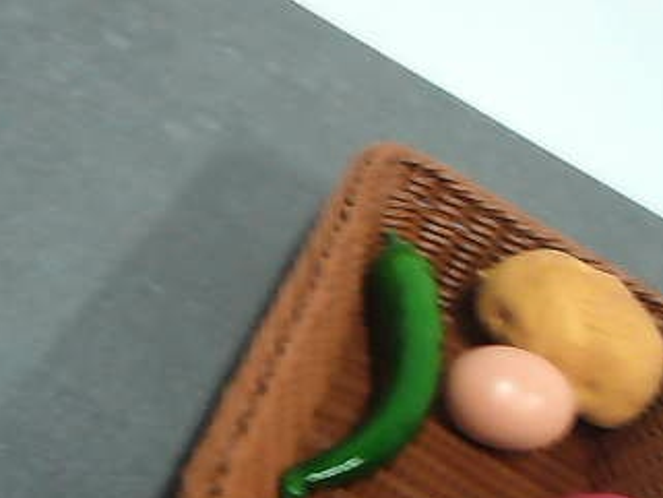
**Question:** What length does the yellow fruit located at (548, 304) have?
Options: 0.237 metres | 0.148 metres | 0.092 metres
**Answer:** 0.092 metres

